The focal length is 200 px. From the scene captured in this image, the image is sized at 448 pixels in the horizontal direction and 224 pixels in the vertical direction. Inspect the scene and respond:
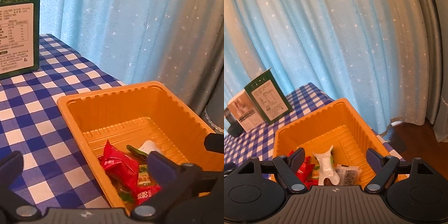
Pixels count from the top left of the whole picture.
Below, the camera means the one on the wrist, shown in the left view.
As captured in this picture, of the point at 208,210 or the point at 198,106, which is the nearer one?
the point at 208,210

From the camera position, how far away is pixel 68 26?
77.0cm

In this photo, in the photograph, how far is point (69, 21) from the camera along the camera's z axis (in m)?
0.755

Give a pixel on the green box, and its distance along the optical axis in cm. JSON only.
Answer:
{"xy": [10, 33], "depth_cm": 36.1}

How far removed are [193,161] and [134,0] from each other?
0.691 meters

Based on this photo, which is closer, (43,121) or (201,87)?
(43,121)

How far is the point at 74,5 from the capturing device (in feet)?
2.364

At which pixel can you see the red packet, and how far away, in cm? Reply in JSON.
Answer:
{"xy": [118, 168], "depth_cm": 24.8}

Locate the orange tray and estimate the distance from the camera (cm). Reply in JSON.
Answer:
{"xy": [145, 95], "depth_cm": 38.8}

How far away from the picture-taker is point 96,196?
0.855ft

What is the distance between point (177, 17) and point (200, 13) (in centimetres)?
14.8

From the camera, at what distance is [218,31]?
96.1 centimetres

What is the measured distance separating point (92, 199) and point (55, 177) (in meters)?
0.061

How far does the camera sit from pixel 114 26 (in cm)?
81.4

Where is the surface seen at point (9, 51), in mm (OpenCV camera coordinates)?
(-219, -132, 384)

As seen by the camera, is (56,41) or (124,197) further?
(56,41)

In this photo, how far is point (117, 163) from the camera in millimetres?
246

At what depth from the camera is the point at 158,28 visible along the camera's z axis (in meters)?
0.929

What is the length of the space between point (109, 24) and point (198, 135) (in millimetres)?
647

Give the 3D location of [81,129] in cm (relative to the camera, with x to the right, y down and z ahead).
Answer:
(-5.1, 2.9, 33.9)
